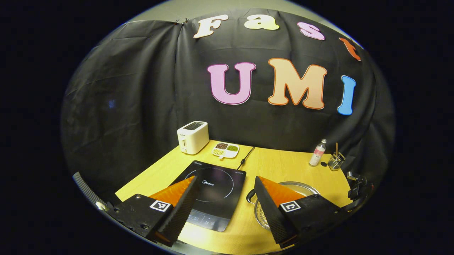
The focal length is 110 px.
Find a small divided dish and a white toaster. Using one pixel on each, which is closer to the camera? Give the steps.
Small divided dish: at (226, 149), depth ≈ 67.4 cm
White toaster: at (193, 133), depth ≈ 58.3 cm
Compare the depths: 58.3 < 67.4
Answer: white toaster
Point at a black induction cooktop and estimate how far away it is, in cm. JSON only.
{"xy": [221, 180], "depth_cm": 39.5}
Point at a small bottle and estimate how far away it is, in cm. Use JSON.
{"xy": [320, 148], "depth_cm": 43.6}
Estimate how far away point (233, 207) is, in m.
0.281
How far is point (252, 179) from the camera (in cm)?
45.7
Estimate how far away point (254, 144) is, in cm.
71.2
